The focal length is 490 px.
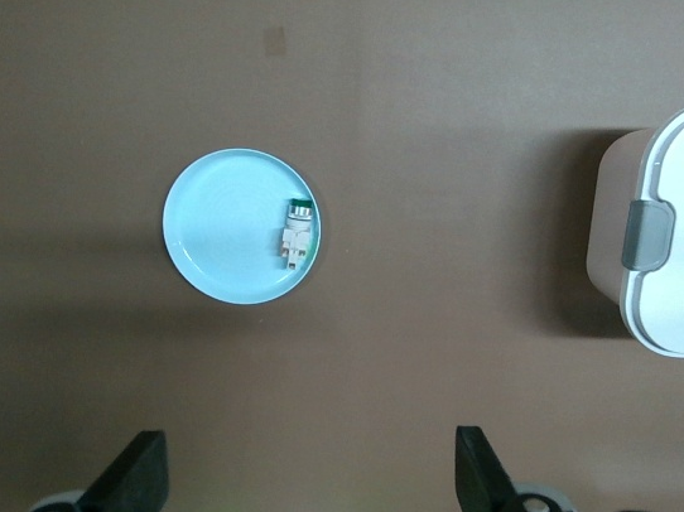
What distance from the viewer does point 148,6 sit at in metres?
0.536

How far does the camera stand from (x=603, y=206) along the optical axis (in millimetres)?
540

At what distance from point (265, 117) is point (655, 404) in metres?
0.620

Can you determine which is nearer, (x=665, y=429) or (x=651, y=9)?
(x=651, y=9)

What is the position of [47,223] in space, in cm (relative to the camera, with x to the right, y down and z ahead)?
(-35.7, -3.9, 59.0)

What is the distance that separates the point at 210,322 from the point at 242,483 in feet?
0.779

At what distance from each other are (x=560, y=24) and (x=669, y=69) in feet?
0.448

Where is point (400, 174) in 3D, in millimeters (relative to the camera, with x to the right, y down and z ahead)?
(69, -96, 576)

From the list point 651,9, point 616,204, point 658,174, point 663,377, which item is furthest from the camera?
point 663,377

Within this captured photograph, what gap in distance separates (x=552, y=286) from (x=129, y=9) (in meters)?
0.589

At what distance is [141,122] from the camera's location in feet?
1.849

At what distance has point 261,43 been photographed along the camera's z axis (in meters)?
0.543

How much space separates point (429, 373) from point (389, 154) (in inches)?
11.17

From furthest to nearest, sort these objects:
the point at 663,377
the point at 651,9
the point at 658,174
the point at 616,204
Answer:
the point at 663,377, the point at 651,9, the point at 616,204, the point at 658,174

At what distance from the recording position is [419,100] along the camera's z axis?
556 mm

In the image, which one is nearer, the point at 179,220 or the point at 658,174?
the point at 658,174

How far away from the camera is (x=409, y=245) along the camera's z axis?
23.40 inches

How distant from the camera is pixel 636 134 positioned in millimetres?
503

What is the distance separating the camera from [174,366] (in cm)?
63.1

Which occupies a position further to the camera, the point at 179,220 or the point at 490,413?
the point at 490,413

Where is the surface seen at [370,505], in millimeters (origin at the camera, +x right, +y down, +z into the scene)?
(39, 347, 676)

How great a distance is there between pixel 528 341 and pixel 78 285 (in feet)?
1.869

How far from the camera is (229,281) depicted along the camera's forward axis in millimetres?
603
